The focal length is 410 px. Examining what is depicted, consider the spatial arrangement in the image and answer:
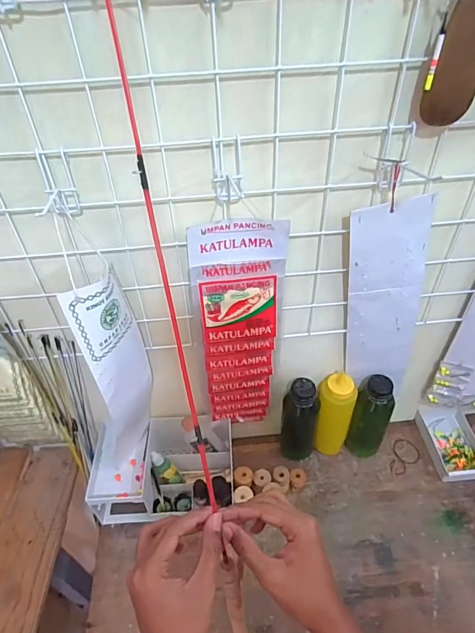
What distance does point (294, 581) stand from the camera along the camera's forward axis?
0.37m

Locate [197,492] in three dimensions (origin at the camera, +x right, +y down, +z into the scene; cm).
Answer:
(-6.9, 30.2, 70.9)

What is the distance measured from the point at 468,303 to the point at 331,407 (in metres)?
0.27

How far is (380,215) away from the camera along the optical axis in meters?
0.47

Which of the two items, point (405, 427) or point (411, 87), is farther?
point (405, 427)

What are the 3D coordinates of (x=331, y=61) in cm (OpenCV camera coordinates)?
(8.6, -23.6, 38.2)

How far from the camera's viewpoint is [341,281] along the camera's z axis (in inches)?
22.11

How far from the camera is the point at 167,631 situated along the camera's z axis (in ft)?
1.10

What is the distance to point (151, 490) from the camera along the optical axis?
27.76 inches

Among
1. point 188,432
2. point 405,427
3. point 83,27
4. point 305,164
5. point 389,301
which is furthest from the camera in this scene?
point 405,427

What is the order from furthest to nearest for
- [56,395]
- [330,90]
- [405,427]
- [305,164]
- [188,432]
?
[405,427] → [188,432] → [56,395] → [305,164] → [330,90]

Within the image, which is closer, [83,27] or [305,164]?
[83,27]

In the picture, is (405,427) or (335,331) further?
(405,427)

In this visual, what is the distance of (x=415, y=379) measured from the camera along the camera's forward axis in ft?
2.56

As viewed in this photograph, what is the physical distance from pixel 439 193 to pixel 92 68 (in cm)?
40.2

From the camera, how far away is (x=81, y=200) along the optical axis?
454mm

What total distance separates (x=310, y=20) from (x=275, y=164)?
128 mm

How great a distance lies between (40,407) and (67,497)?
16.1 cm

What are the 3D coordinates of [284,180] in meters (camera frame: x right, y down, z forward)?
(0.052, -0.150, 0.457)

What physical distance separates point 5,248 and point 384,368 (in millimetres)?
567

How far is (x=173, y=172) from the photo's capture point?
447 millimetres

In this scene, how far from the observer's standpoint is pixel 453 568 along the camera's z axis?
641 mm

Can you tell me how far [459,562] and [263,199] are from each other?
2.077ft
